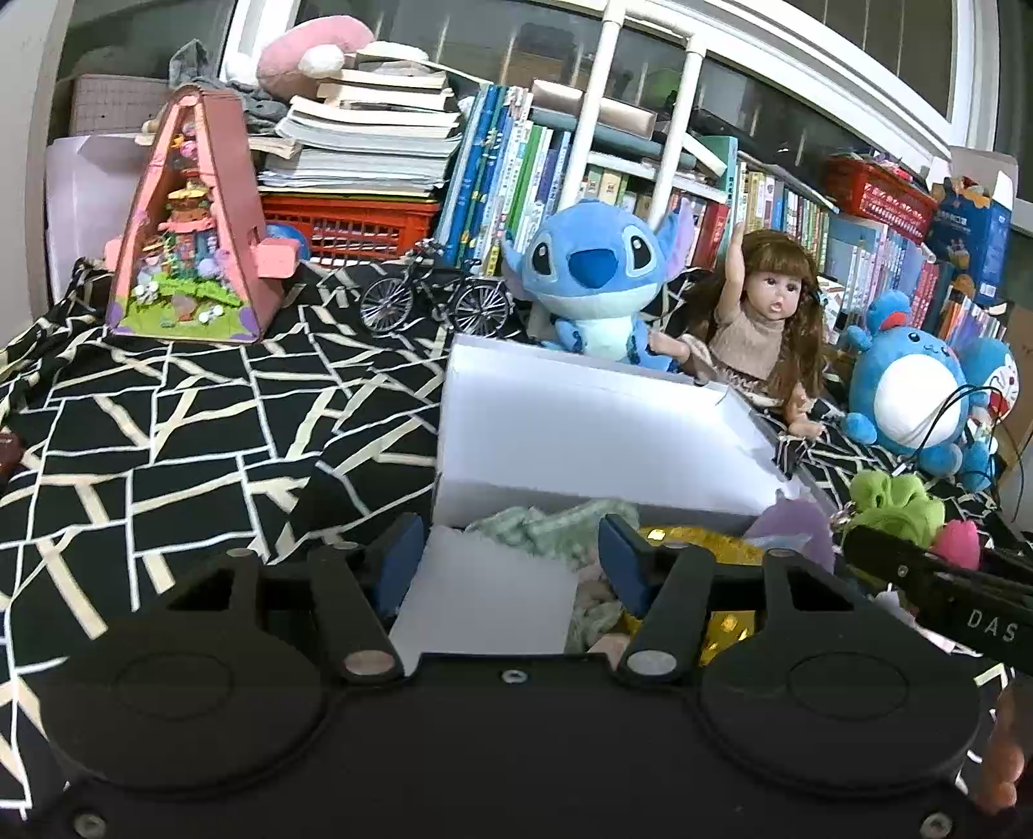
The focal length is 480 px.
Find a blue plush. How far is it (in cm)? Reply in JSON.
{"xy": [593, 263], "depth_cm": 44.5}
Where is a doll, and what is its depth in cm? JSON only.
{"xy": [751, 324], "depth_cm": 53.8}
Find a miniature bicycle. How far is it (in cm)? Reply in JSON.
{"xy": [478, 307], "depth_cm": 54.6}
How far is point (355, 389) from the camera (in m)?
0.381
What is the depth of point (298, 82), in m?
0.442
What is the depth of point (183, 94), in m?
0.279
